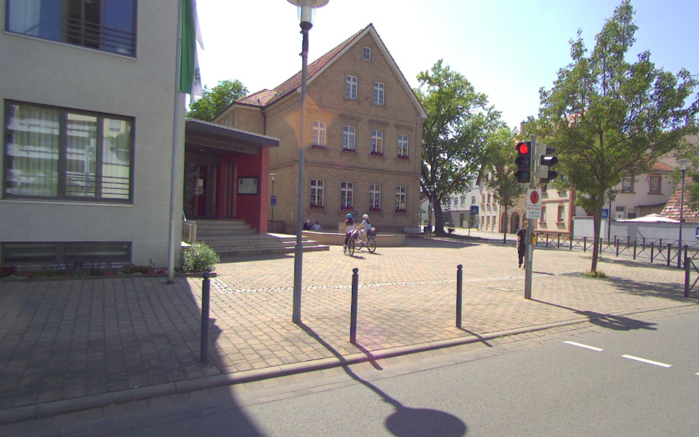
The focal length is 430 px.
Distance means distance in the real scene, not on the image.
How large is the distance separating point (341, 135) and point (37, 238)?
2913 cm

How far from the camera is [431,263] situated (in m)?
13.6

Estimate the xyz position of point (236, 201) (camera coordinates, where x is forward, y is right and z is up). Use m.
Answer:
(18.36, -4.85, 0.71)

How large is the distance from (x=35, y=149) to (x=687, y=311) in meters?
13.6

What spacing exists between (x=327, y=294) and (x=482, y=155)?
32.3 meters

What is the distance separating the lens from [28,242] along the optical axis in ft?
30.9

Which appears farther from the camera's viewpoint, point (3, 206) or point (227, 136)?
point (227, 136)

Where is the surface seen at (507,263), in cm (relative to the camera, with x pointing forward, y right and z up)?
(1508, 566, -155)

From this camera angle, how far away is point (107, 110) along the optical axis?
31.7 feet

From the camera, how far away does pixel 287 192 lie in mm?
30836

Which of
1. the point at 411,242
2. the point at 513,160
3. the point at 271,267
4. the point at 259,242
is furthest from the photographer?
the point at 411,242

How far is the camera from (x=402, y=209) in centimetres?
3470

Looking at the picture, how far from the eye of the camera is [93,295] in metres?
6.84

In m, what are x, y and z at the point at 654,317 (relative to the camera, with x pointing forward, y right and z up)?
(7.16, 5.21, -1.62)

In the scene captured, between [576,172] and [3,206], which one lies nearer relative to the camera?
[3,206]

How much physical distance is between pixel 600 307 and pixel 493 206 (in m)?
58.5

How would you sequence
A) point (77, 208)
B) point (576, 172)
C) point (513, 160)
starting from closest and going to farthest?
point (513, 160)
point (77, 208)
point (576, 172)

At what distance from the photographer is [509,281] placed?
34.8 ft

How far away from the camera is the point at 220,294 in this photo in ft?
24.8

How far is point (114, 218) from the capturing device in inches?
384

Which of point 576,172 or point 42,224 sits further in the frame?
point 576,172

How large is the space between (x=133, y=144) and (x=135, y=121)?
0.51 m

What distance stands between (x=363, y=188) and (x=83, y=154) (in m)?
24.1
